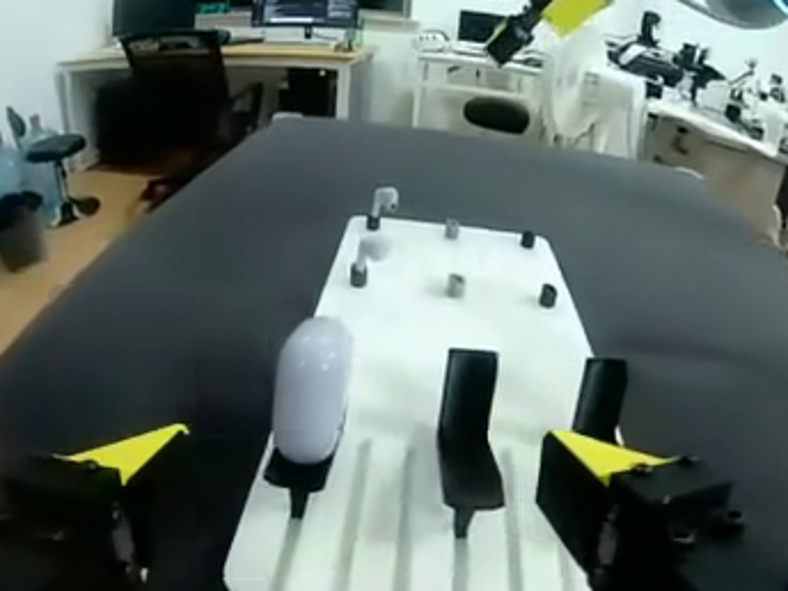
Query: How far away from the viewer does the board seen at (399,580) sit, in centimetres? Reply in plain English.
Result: Relative to the camera, the board seen at (399,580) sits at a depth of 13.4 centimetres.
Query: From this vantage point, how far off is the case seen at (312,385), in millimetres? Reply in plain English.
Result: From the viewpoint of this photo, the case seen at (312,385) is 154 millimetres away.
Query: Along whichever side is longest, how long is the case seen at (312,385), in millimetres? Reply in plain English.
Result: Measured end to end, the case seen at (312,385) is approximately 51 millimetres.
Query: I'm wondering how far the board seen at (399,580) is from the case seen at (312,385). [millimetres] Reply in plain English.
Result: A string stretched from the case seen at (312,385) to the board seen at (399,580) would measure 74 millimetres.
